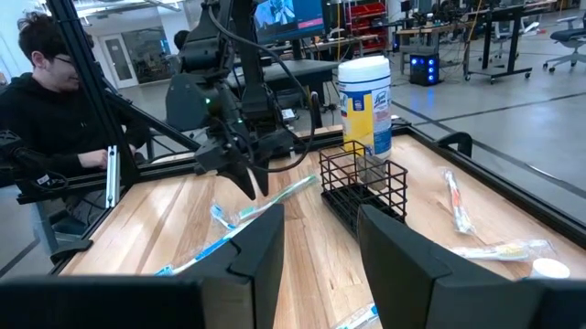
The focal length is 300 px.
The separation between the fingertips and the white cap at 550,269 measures 37.5 centimetres.
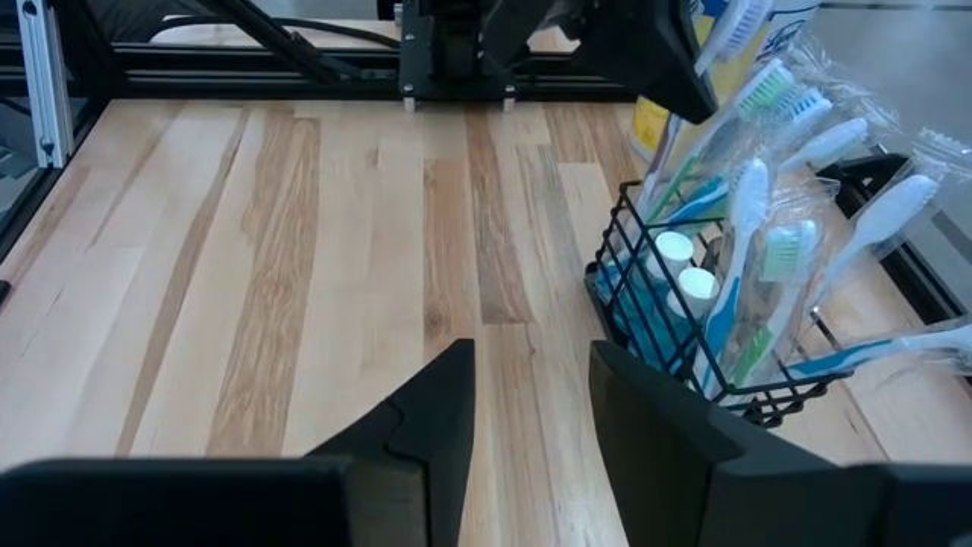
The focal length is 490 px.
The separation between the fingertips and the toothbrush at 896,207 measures 18.3 centimetres.
